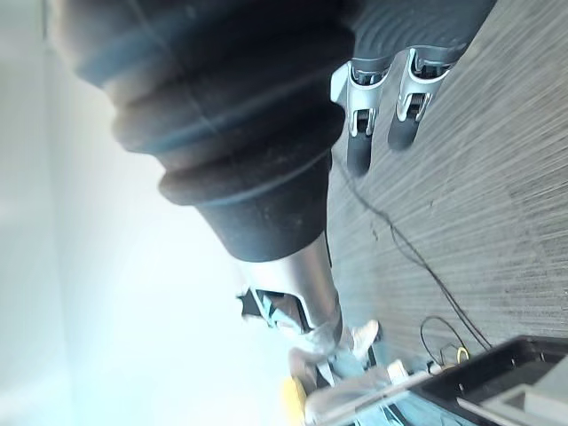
Measure the straight-line distance from pixel (490, 246) to pixel (403, 220).
(A) 59.4 centimetres (B) 28.8 centimetres (C) 14.0 centimetres

(B)

Find the depth of pixel (403, 220).
(A) 163.7 centimetres (B) 58.4 centimetres (C) 34.9 centimetres (D) 97.8 centimetres

(D)

Please tell me the depth of pixel (292, 221) as seen from the camera.
(A) 11.7 centimetres (B) 17.9 centimetres

(A)

How much distance lies between pixel (197, 138) and pixel (555, 263), point to point?
(A) 239.7 centimetres (B) 142.4 centimetres (C) 84.5 centimetres

(C)

Looking from the camera, how much further away is pixel (490, 246) than pixel (248, 151)?
(A) 132.3 centimetres (B) 65.0 centimetres (C) 269.3 centimetres

(B)

